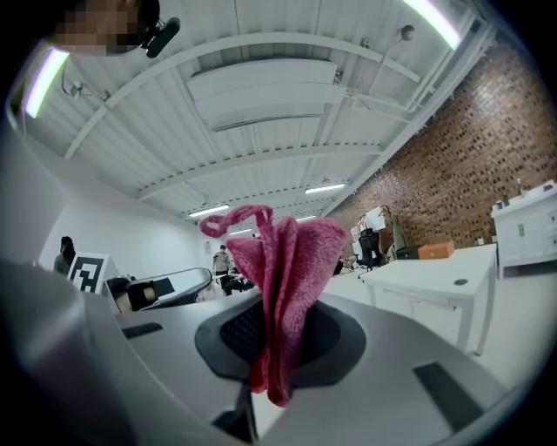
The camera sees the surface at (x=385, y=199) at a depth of 9.0 ft.
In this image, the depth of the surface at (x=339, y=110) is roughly 5.2 ft.
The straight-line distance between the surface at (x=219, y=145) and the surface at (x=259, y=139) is 2.2 ft.
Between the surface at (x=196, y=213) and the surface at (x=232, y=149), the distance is 7.0 ft.
